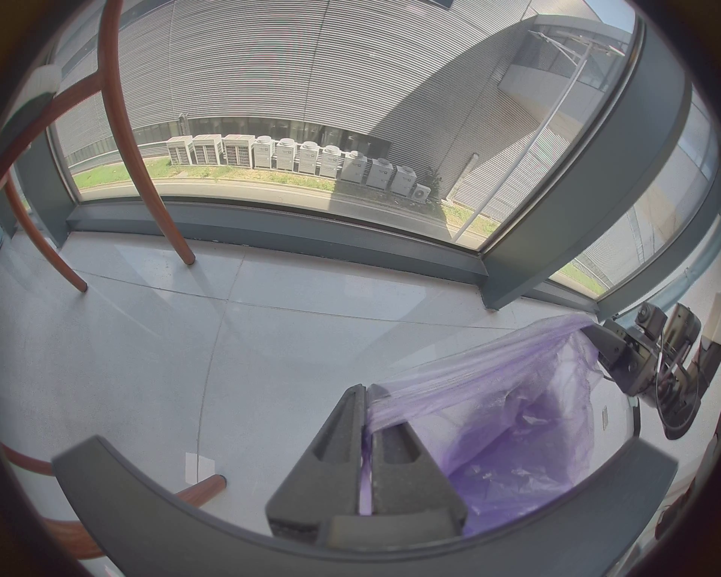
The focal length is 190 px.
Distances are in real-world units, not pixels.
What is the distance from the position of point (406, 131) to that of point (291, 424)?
1.765 feet

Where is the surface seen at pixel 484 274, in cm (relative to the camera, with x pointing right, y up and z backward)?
(35.8, 4.4, -50.2)

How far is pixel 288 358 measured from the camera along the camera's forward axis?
12.32 inches

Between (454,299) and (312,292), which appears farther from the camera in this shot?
(454,299)

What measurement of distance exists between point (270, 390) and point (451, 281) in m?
0.51

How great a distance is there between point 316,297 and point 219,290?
19.6 cm

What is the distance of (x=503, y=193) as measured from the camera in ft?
1.23

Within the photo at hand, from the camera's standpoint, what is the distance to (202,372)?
25.5 cm

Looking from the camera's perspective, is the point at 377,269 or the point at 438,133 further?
the point at 377,269

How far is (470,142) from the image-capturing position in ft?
0.96

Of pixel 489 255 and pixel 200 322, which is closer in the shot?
pixel 200 322

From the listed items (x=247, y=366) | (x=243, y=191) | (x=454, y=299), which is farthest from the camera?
(x=454, y=299)

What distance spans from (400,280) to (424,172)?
0.25 m

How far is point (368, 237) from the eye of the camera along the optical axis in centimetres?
44.2

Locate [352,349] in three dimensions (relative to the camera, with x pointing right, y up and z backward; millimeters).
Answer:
(-15, -111, -352)

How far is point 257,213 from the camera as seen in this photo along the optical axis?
1.273ft

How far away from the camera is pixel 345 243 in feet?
1.35

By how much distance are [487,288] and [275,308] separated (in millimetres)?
544

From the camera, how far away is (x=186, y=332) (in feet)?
0.90

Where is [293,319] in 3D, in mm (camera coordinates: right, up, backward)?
(-123, -56, -350)

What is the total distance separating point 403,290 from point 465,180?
291 mm

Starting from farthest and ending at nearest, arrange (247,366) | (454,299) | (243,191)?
1. (454,299)
2. (243,191)
3. (247,366)

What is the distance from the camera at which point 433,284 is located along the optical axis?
494 millimetres
